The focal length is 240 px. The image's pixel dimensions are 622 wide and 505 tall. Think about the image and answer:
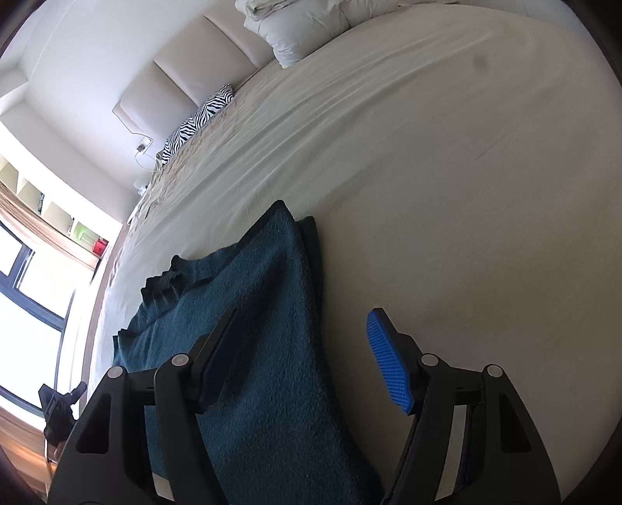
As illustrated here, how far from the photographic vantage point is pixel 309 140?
30.5cm

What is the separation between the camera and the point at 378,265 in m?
0.161

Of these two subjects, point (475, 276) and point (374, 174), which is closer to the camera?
point (475, 276)

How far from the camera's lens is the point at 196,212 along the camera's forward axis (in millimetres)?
425

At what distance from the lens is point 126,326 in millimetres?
398

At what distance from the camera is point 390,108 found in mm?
245

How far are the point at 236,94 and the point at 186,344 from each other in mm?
1379

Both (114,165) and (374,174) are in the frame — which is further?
(114,165)

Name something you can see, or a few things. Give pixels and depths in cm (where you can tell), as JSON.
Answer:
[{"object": "bare sheet", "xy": [467, 194], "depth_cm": 14.3}, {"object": "bright window", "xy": [31, 291]}]

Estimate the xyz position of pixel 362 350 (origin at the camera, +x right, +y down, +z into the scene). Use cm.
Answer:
(3.5, 6.3, 13.7)

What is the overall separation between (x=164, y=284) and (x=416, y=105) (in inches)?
16.64

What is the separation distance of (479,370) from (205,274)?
0.280 m

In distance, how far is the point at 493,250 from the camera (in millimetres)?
116

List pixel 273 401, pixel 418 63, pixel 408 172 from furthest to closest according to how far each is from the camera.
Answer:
1. pixel 418 63
2. pixel 408 172
3. pixel 273 401

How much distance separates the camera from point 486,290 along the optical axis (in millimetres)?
109

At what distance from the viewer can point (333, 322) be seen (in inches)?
6.23

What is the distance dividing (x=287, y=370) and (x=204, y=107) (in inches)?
60.48

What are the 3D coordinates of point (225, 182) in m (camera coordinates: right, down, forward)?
(-0.147, -0.122, 0.411)
